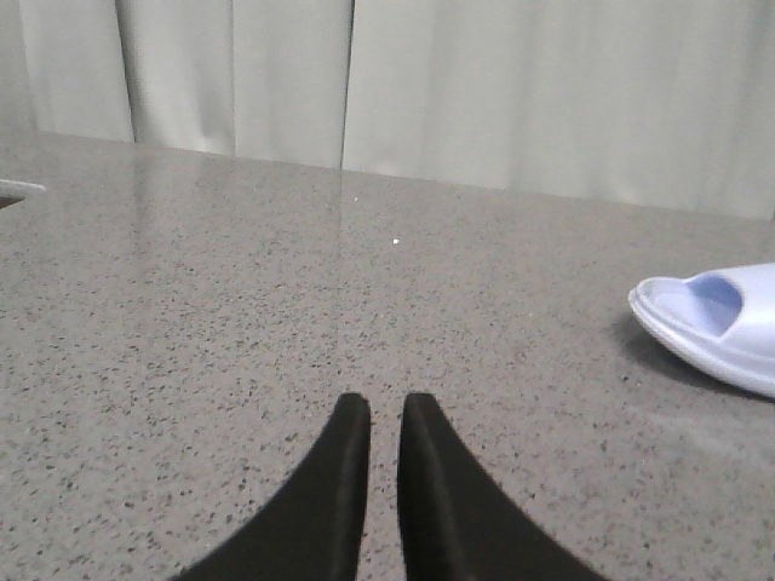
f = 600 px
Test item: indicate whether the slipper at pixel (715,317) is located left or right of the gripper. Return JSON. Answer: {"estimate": "right"}
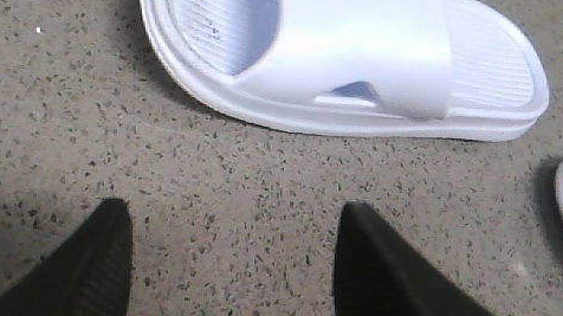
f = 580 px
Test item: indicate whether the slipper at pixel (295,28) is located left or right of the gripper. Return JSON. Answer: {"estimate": "right"}
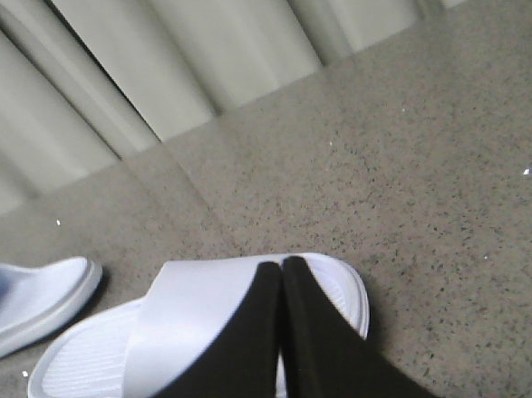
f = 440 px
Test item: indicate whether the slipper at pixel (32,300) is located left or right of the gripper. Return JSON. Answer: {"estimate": "left"}
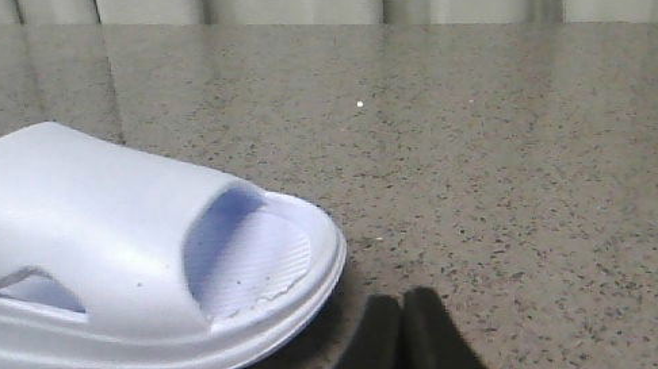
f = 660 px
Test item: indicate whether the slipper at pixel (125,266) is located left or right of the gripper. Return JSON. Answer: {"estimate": "left"}
